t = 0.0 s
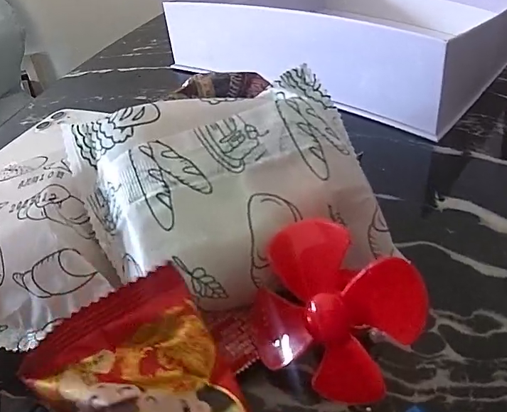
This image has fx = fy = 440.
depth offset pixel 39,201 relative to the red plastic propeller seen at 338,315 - 2 centimeters.
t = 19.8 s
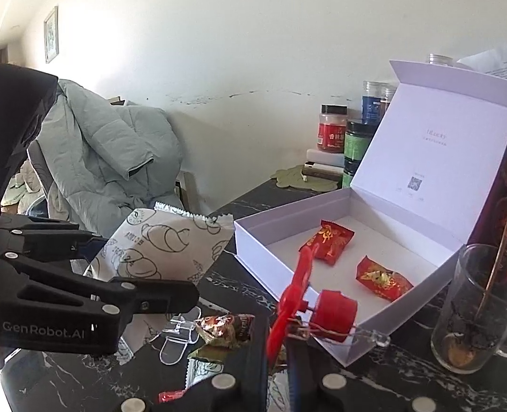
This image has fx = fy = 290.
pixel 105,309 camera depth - 9 centimeters.
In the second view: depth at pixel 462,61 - 42 centimeters.
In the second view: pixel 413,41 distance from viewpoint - 48 centimeters.
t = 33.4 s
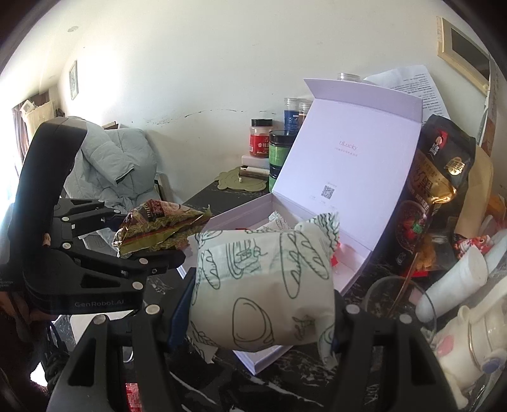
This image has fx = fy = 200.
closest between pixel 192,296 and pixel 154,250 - Pixel 192,296.
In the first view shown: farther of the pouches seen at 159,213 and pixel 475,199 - Pixel 475,199.
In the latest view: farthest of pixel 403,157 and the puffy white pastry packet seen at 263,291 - Pixel 403,157.
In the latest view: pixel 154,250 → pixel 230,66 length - 58 centimeters.
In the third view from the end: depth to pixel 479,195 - 19 centimeters.
